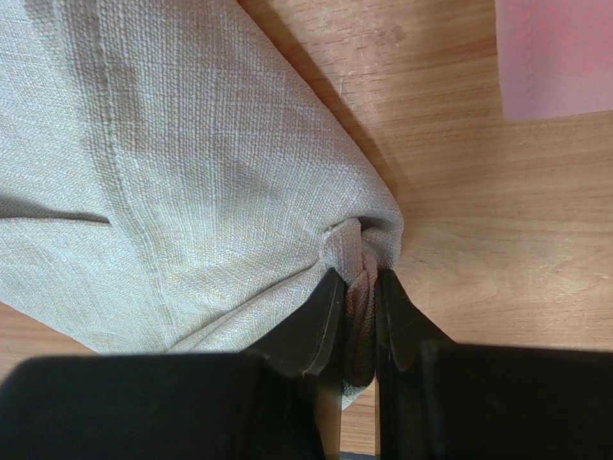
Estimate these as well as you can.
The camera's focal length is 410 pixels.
[request] Which way, and how far, should the hand shift sideways to be centered on the napkin at pixel x=146, y=163, in m? No need to be exact.
[reply] 0.07 to the left
[request] How much farther forward along the tool axis is the napkin at pixel x=146, y=163 than the fingertips, in m? No need to be exact. Digits only.
[reply] 0.03
